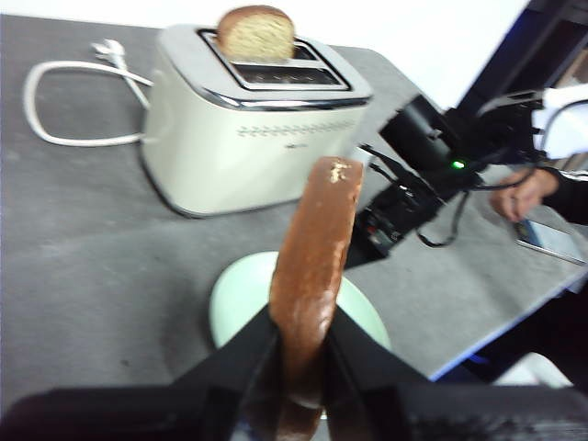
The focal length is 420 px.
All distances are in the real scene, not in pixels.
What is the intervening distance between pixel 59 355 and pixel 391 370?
0.367m

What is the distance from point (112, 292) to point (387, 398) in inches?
16.14

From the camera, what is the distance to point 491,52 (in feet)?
5.250

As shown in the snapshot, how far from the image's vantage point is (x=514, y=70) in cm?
249.8

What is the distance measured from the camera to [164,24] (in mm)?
837

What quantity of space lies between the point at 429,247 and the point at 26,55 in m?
0.674

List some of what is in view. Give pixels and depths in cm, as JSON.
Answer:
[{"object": "bread", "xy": [308, 277], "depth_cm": 9.9}]

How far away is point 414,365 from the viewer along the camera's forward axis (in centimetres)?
49.1

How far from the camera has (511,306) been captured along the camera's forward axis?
2.074 ft

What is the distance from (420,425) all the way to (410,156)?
44.6cm

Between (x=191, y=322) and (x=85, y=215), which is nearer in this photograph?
(x=191, y=322)

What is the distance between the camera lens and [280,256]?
0.106 meters

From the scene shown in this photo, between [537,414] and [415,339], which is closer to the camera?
[537,414]

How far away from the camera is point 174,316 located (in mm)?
423

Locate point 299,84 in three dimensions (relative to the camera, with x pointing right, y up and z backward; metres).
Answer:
(-0.001, 0.156, -0.475)

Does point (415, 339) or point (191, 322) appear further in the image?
point (415, 339)

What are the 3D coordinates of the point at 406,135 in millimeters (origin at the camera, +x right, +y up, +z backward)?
(118, 95, -464)

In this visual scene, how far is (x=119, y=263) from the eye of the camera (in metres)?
0.441
